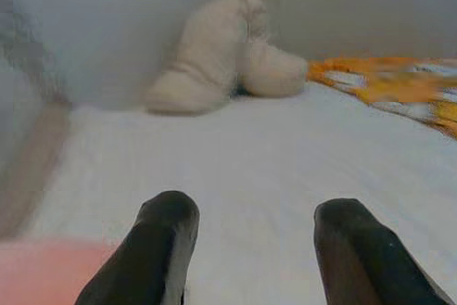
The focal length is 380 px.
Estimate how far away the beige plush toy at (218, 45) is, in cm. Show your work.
Actual size: about 26.1 cm
Edges: (210, 2), (229, 98)
Size in the image = sqrt((229 - 210)^2 + (98 - 2)^2) = 98 px
Depth = focal length * actual size / size in the image = 380 * 26.1 / 98 = 101.2 cm
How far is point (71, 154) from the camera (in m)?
0.791
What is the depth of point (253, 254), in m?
0.464
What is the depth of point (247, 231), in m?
0.508
